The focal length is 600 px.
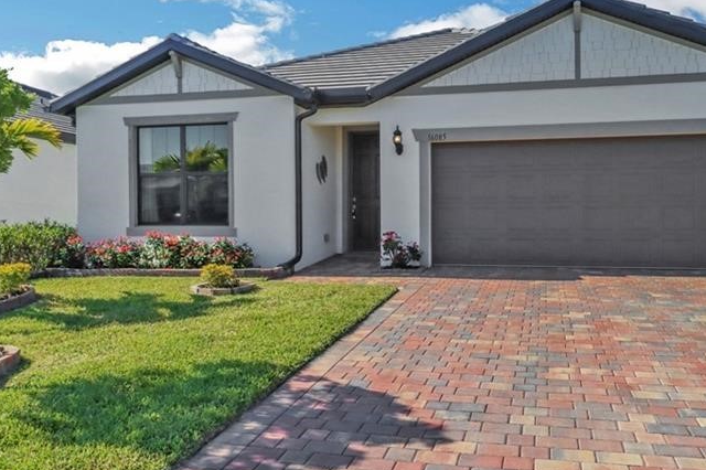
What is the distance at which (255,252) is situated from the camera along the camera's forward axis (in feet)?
38.7

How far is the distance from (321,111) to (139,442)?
9.17 m

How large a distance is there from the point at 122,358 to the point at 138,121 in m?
7.97

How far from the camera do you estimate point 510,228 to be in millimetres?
11625

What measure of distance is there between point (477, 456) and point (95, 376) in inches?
123

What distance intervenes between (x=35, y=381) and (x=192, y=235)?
290 inches

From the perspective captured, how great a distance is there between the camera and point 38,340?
6293 mm

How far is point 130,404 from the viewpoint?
428cm

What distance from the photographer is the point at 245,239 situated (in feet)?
38.8

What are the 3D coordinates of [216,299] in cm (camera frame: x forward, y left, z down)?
(853, 189, 90)

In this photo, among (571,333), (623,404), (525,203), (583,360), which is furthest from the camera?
(525,203)

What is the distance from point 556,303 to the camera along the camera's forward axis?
7.90 m

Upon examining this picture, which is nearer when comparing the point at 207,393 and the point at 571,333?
the point at 207,393

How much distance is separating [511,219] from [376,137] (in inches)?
148

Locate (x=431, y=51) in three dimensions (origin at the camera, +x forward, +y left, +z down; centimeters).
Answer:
(1388, -184, -426)

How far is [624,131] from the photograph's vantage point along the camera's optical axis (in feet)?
35.0

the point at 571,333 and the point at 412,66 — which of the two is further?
the point at 412,66

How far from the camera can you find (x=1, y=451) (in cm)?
356

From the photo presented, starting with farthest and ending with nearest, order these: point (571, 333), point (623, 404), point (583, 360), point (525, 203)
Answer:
point (525, 203) > point (571, 333) > point (583, 360) > point (623, 404)

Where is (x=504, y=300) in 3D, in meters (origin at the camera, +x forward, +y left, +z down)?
(8.22, -2.10, 0.90)

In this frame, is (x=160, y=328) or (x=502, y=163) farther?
(x=502, y=163)

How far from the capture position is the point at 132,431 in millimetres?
3798

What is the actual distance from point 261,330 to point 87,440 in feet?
9.26
